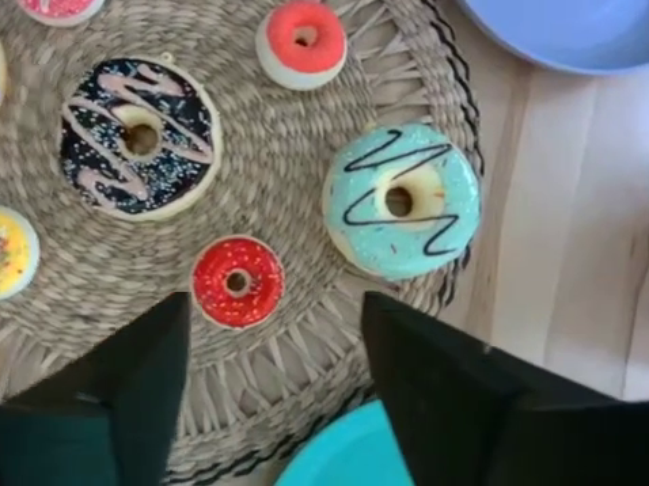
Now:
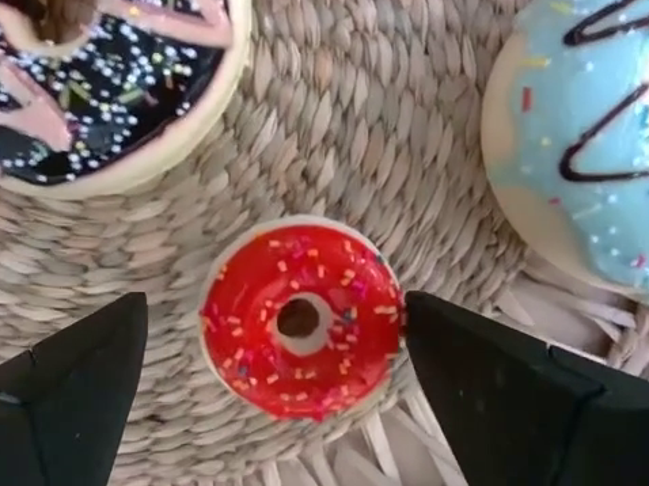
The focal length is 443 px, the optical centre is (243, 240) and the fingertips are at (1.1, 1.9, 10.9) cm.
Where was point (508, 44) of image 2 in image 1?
[330, 166]
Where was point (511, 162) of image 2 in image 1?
[328, 216]
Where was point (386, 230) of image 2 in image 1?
[279, 245]
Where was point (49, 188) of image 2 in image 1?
[133, 215]
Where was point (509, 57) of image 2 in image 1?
[329, 172]
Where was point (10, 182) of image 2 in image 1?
[117, 211]
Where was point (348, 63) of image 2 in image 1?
[265, 167]
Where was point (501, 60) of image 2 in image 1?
[328, 172]
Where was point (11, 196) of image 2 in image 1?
[101, 219]
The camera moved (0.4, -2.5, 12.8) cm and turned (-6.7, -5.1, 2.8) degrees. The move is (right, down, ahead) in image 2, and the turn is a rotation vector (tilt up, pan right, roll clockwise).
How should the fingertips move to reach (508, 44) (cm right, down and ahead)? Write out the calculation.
In image 1: (330, 166)
Lens distortion: small
With the camera's turn undone = (330, 166) rotated by (6.7, 5.1, -2.8) degrees = (370, 104)
Parallax in x = 370 − 508 = -138 px
Pixels from centre = 370 − 243 = 127 px
Depth = (focal length × move right − pixels from centre × move ahead) ÷ parallax = (443 × 0.4 − 127 × 12.8) ÷ (-138) = (177.2 − 1625.6) ÷ (-138) = -1448.4 ÷ (-138) = 10.5 cm
Right of the camera = (x − centre x) × depth ÷ focal length = (508 − 243) × 10.5 ÷ 443 = 6.3 cm
Down from the camera = (y − centre y) × depth ÷ focal length = (44 − 240) × 10.5 ÷ 443 = -4.6 cm
From the fingertips = (right, down, depth) − fingertips = (6.3, -4.6, 10.5) − (1.1, 1.9, 10.9) = (5.2, -6.5, -0.4) cm
Between the fingers? no
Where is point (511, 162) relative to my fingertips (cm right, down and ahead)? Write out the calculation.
In image 1: (328, 216)
Lens distortion: small
With the camera's turn undone = (328, 216) rotated by (6.7, 5.1, -2.8) degrees = (369, 157)
Parallax in x = 369 − 511 = -142 px
Pixels from centre = 369 − 243 = 126 px
Depth = (focal length × move right − pixels from centre × move ahead) ÷ parallax = (443 × 0.4 − 126 × 12.8) ÷ (-142) = (177.2 − 1612.8) ÷ (-142) = -1435.6 ÷ (-142) = 10.1 cm
Right of the camera = (x − centre x) × depth ÷ focal length = (511 − 243) × 10.1 ÷ 443 = 6.1 cm
Down from the camera = (y − centre y) × depth ÷ focal length = (162 − 240) × 10.1 ÷ 443 = -1.8 cm
From the fingertips = (right, down, depth) − fingertips = (6.1, -1.8, 10.1) − (1.1, 1.9, 10.9) = (5.0, -3.7, -0.8) cm
Between the fingers? no
